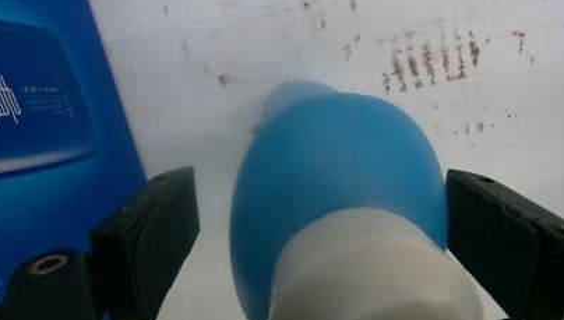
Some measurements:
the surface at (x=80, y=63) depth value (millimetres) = 178
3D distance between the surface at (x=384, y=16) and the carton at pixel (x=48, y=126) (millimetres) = 210
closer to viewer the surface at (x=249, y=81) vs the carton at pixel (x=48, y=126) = carton at pixel (x=48, y=126)
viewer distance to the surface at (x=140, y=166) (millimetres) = 225
